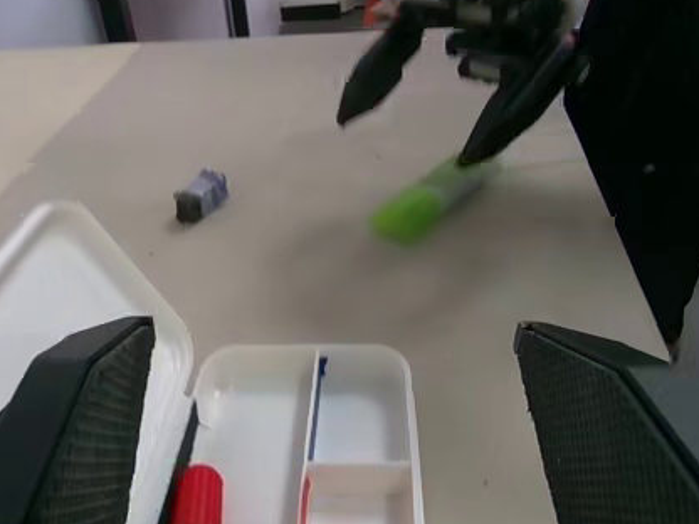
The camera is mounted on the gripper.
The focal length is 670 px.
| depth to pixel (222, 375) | 27.3 centimeters |
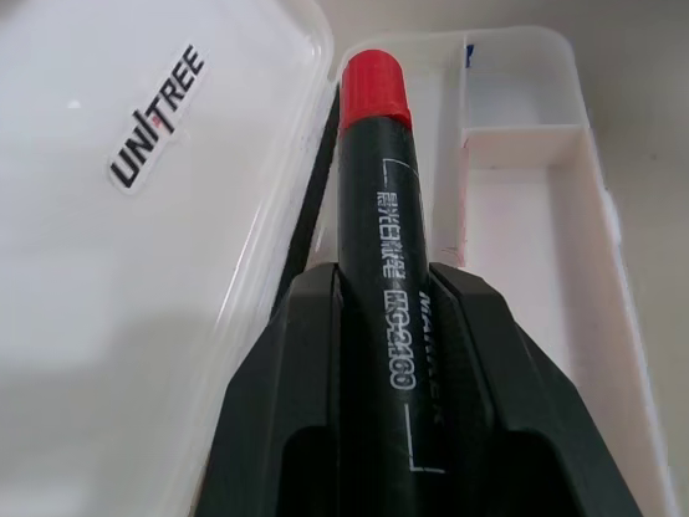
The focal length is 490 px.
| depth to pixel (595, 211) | 14.4 centimeters |
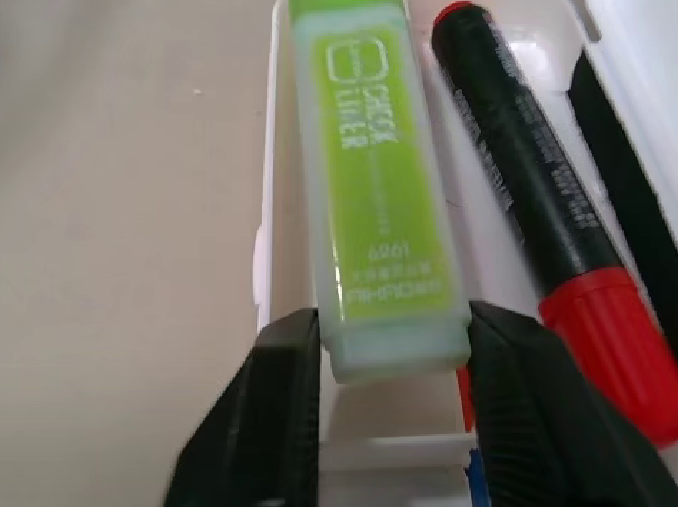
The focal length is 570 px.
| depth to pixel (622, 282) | 11.7 centimeters |
